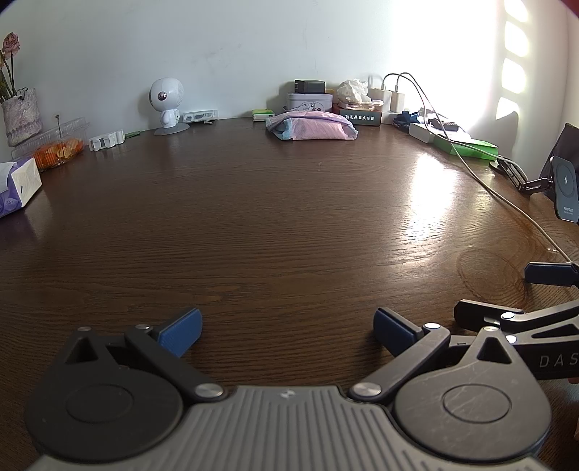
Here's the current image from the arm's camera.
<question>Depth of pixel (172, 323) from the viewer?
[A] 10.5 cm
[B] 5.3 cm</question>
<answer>A</answer>
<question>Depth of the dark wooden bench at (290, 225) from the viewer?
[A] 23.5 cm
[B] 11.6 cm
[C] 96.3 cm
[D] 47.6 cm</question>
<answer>A</answer>
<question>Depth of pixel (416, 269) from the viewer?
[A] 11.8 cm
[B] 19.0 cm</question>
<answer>B</answer>
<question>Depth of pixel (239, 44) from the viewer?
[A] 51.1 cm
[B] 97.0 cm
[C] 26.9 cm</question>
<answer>A</answer>
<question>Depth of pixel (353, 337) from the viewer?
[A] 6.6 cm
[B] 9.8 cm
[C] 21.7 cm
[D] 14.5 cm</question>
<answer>D</answer>
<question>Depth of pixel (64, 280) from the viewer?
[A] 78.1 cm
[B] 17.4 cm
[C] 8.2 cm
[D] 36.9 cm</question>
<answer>B</answer>
